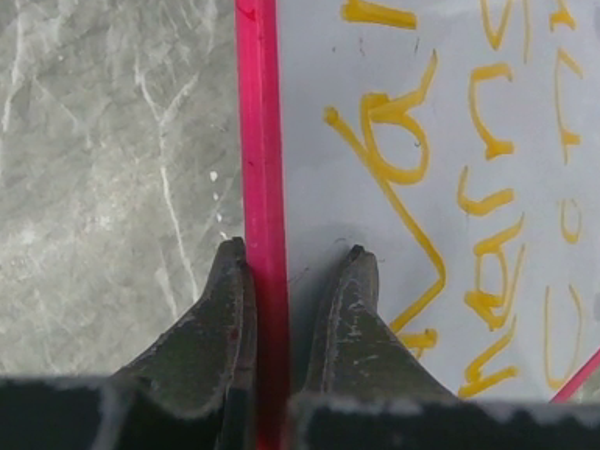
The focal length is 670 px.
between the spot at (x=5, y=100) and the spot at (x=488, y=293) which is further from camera The spot at (x=5, y=100)
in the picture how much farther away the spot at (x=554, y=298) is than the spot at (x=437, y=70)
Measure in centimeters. About 8.1 centimeters
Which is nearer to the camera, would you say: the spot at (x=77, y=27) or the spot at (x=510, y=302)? The spot at (x=510, y=302)
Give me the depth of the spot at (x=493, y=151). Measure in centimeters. About 20.3 centimeters
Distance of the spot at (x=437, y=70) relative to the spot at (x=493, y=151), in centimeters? About 4.2 centimeters
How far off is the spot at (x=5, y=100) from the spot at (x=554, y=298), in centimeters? About 25.7 centimeters
